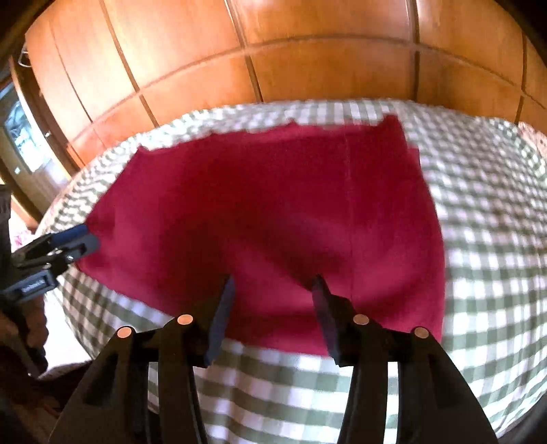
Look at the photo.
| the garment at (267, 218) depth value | 18.0 centimetres |
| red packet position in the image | Not in view |
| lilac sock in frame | False |
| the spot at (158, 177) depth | 26.7 centimetres |
